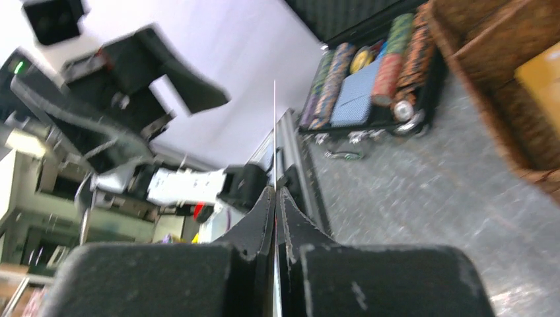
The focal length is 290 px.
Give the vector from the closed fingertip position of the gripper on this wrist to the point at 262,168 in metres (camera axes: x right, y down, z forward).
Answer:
(-0.028, -0.001, 0.360)

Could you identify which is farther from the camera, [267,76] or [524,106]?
[267,76]

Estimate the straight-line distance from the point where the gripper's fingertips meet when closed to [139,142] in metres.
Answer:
0.124

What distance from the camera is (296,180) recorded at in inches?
23.13

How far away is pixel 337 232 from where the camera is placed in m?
0.442

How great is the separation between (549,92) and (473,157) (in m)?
0.086

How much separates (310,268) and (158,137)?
0.847 m

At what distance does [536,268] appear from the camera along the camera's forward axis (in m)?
0.229

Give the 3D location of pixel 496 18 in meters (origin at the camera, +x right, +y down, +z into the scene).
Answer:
(0.258, -0.167, 0.335)

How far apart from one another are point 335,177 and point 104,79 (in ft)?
1.194

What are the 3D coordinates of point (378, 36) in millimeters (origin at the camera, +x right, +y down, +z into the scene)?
(176, -216, 498)

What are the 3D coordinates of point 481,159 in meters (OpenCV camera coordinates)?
(0.213, 0.000, 0.297)

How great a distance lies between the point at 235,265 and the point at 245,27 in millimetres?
670

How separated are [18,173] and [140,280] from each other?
692.0 centimetres

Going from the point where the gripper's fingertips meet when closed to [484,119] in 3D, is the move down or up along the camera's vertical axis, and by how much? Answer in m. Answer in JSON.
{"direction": "up", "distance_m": 0.050}

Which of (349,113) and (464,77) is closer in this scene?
(464,77)

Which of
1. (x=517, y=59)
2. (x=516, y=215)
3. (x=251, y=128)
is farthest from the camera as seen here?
(x=251, y=128)

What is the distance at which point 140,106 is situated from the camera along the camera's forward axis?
297 mm

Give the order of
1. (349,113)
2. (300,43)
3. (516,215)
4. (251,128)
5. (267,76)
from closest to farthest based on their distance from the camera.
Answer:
(516,215) < (349,113) < (300,43) < (267,76) < (251,128)

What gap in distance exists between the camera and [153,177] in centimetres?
59.4

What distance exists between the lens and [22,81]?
21.4 centimetres

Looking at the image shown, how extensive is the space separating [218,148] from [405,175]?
59.2 centimetres

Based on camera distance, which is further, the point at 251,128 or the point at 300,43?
the point at 251,128

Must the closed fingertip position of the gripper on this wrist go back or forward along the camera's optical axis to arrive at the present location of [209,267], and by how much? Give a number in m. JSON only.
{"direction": "back", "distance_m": 0.117}

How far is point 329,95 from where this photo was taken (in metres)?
0.539

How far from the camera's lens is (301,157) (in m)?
0.621

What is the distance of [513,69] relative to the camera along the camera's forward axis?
0.938ft
